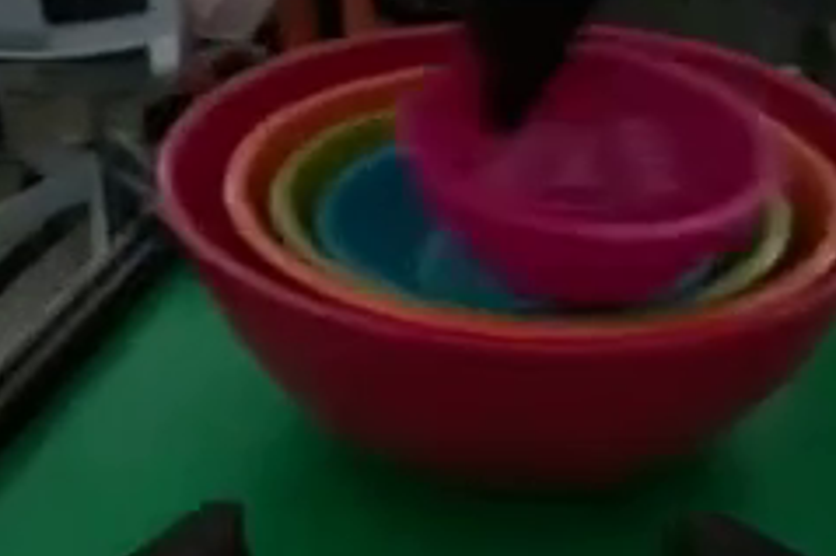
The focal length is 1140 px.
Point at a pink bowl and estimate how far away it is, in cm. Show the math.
Position in the image: (683, 159)
Opposite edges: (426, 200), (776, 148)
Size in pixels = sqrt((776 - 426)^2 + (200 - 148)^2) = 354 px
Actual size ≈ 12.2 cm
Distance = focal length * actual size / size in pixels = 1140 * 12.2 / 354 = 39.3 cm
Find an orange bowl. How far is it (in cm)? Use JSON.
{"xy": [355, 99], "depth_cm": 48.4}
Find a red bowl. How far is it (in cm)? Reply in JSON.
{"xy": [494, 410], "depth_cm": 34.0}
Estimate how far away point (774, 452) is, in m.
0.44
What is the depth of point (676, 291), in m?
0.37
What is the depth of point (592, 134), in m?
0.43
